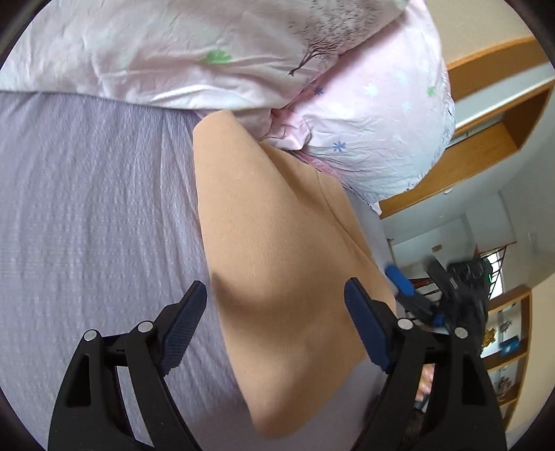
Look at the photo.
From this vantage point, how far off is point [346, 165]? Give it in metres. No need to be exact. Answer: 0.38m
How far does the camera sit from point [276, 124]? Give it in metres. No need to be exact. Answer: 0.26m
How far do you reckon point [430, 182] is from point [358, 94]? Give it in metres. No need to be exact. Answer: 1.57m
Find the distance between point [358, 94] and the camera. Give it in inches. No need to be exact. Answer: 10in
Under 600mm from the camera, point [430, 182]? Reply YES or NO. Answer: NO
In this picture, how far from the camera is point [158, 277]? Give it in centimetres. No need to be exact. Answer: 11cm
